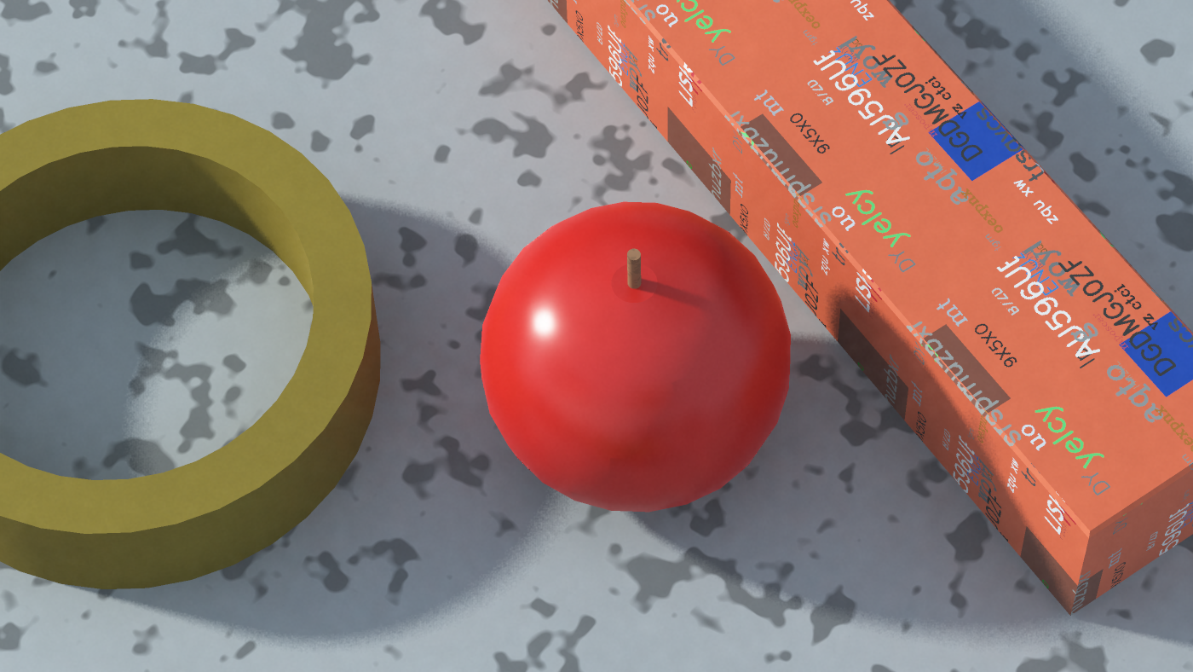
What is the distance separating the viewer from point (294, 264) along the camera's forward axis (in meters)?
0.69

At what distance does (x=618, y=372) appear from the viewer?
0.62m

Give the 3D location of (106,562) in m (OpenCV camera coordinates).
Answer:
(-0.094, 0.043, 0.650)

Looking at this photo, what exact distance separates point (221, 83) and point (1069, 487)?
0.21 m

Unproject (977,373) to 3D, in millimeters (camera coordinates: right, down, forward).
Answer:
(72, 7, 641)

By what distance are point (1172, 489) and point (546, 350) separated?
0.12m

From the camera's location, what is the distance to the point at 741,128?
0.67 m

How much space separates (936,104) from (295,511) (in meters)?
0.15

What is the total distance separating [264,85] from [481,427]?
9.6 cm

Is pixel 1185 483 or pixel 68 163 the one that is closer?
pixel 1185 483

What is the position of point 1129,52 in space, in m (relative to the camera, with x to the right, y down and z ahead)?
(0.113, -0.060, 0.719)

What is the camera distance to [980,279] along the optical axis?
65.1 cm

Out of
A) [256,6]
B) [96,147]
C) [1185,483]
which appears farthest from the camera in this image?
[256,6]

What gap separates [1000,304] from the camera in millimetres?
648

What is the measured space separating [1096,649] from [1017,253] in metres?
0.08

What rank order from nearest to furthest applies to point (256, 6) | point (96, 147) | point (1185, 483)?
point (1185, 483) → point (96, 147) → point (256, 6)

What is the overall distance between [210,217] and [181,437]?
0.05 metres

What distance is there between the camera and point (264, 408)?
68.0 centimetres

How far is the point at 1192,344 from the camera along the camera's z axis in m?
0.64

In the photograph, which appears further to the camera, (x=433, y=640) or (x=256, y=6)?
(x=256, y=6)

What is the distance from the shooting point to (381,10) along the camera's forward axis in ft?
2.39

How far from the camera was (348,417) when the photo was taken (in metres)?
0.66

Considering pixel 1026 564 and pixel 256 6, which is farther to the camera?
pixel 256 6
